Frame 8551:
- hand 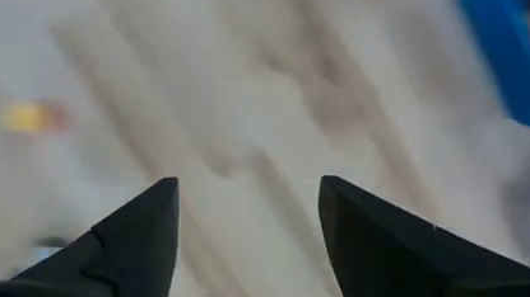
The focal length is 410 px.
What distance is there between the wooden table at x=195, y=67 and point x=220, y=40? Around 2.9 centimeters.
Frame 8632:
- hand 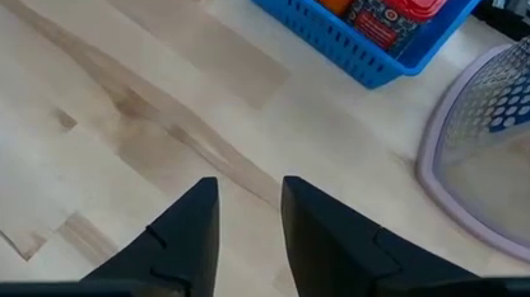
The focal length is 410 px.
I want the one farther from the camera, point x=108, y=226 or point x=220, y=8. Point x=220, y=8.
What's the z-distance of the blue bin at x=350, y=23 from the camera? Around 28.6 centimeters.
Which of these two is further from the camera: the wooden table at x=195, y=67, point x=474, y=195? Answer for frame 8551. Point x=474, y=195.
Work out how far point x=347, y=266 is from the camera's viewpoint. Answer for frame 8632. Around 6.9 centimeters.
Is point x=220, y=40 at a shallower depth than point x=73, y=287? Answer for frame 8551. No.
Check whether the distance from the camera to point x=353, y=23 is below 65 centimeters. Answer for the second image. Yes.
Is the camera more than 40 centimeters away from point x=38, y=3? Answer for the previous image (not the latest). No.
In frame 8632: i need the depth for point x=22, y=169 Around 26.7 centimeters.
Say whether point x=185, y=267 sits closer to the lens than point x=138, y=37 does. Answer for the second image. Yes.
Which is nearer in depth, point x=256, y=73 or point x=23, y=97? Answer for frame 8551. Point x=23, y=97.
